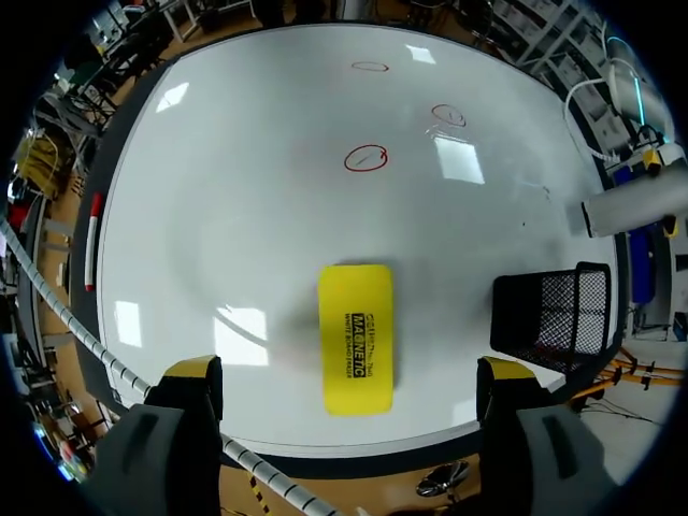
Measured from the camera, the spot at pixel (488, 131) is 7.9 in away.
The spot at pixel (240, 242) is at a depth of 6.8 in.
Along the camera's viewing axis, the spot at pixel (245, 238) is 6.8 in out.
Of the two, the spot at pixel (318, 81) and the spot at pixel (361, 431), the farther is the spot at pixel (318, 81).
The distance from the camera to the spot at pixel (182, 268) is 6.5 in.
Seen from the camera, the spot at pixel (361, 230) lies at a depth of 7.0 in.
